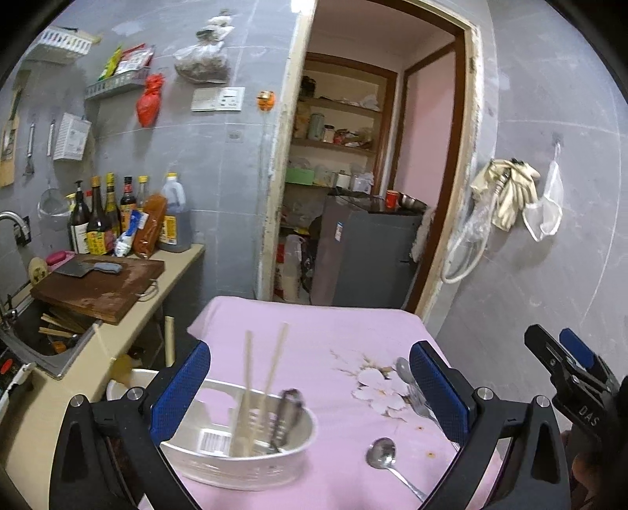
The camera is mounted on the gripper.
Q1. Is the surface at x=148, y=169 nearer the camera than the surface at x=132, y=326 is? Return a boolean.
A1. False

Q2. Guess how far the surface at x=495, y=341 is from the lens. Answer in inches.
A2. 26.6

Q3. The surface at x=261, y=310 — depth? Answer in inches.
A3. 19.2

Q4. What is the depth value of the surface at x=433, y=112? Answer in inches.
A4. 44.1

